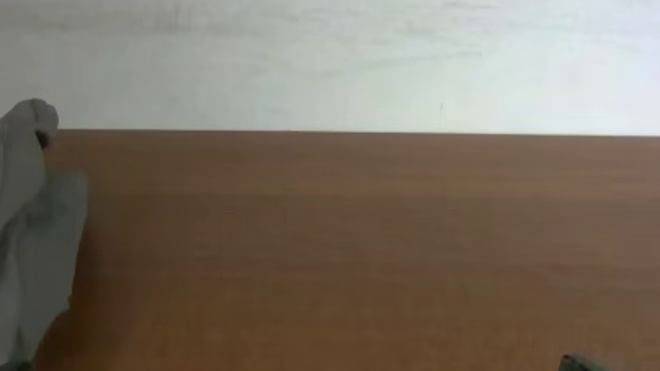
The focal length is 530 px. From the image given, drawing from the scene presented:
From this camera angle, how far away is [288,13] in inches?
22.37

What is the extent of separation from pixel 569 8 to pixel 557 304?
34.5 centimetres

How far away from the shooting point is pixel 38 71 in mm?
590

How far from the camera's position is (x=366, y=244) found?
433mm

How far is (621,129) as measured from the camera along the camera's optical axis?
642mm

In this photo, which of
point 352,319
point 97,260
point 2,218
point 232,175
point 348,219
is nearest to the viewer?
point 2,218

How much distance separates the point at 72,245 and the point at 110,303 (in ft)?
0.154

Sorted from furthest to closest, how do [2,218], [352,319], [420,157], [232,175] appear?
[420,157] > [232,175] > [352,319] > [2,218]

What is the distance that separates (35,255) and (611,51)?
594 millimetres

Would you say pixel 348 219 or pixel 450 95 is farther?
pixel 450 95

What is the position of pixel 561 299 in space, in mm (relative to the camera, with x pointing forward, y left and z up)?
(381, -163, -81)

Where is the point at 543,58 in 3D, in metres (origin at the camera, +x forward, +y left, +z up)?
(0.598, -0.233, 0.139)

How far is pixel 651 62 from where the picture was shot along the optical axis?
23.76 inches

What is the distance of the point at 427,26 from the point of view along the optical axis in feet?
1.899

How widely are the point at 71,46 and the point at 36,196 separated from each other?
0.980 ft

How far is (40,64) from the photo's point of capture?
58.7cm

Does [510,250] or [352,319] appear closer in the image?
[352,319]

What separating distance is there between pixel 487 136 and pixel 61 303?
495 millimetres

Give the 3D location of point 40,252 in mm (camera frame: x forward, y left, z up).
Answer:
(316, 179, -41)

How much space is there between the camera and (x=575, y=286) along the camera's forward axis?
39.4 centimetres

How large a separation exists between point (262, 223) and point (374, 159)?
0.170 m

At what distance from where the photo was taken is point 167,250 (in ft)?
1.355

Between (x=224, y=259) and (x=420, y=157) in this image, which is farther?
(x=420, y=157)
